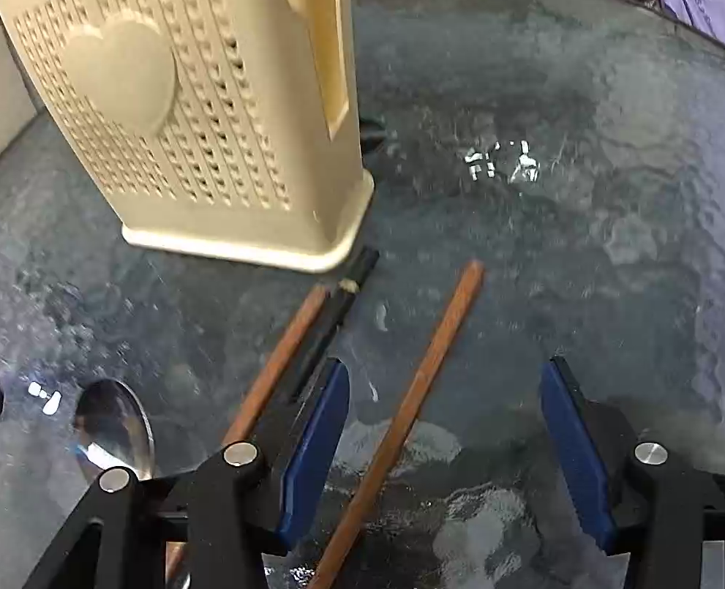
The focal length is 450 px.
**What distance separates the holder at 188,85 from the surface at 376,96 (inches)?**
6.7 inches

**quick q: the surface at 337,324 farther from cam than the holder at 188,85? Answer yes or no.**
yes

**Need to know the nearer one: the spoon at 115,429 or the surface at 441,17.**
the spoon at 115,429

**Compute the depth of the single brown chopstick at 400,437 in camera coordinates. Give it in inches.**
5.8 inches

